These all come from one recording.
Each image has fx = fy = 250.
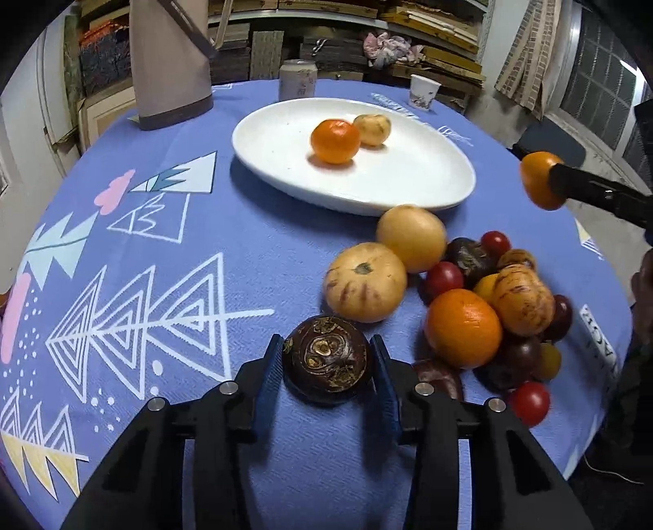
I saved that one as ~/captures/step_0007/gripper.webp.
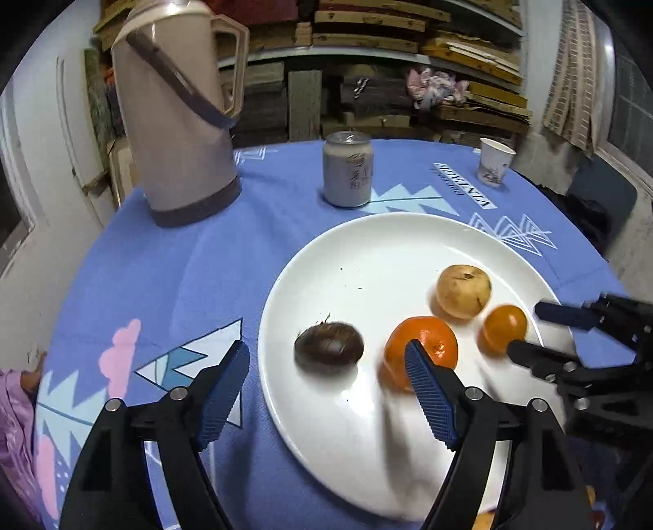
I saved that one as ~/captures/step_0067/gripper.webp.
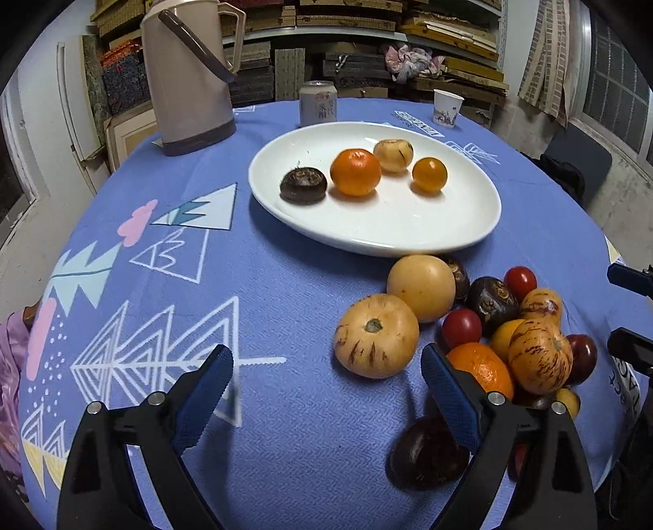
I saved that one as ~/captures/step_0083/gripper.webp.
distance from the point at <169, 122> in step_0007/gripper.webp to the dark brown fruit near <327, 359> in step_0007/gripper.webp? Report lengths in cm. I'd say 46.3 centimeters.
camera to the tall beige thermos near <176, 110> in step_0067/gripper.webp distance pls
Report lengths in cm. Its depth is about 20.4 centimeters.
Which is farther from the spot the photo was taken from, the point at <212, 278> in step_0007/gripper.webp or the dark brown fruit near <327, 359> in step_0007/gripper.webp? My answer is the point at <212, 278> in step_0007/gripper.webp.
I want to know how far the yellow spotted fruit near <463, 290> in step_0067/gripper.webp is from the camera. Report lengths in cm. It's about 16.5 centimeters away.
